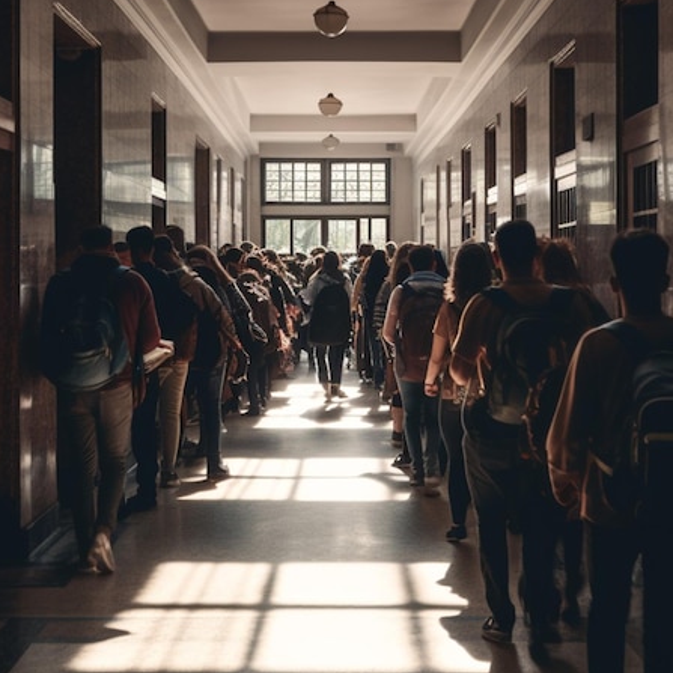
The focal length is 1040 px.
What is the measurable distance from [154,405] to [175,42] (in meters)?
4.35

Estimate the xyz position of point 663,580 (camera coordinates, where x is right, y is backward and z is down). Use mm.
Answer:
(772, -2501, 575)

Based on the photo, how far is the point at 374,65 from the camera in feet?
36.0

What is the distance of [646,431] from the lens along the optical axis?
237cm

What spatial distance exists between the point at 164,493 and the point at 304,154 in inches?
583

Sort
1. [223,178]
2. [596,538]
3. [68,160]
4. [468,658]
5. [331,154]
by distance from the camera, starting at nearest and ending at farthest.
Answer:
[596,538]
[468,658]
[68,160]
[223,178]
[331,154]

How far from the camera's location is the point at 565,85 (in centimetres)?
742

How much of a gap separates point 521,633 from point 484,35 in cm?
640

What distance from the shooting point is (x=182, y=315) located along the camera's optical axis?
229 inches

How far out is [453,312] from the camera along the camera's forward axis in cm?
452

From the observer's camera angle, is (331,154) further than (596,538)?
Yes

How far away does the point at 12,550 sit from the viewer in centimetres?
489

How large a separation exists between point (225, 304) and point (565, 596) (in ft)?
11.3

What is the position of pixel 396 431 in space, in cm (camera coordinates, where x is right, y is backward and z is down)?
(44, -764, 69)

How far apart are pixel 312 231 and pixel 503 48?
11.8m

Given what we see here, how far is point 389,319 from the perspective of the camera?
5909 mm

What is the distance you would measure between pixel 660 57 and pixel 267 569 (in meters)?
3.00

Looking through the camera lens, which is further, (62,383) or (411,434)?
(411,434)

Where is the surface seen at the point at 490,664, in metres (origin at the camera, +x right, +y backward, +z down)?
(0.51, -3.52, 1.09)

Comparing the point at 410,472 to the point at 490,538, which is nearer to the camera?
the point at 490,538

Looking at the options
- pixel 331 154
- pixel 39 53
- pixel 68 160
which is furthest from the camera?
pixel 331 154

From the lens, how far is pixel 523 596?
3789 millimetres

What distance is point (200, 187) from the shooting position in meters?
12.8
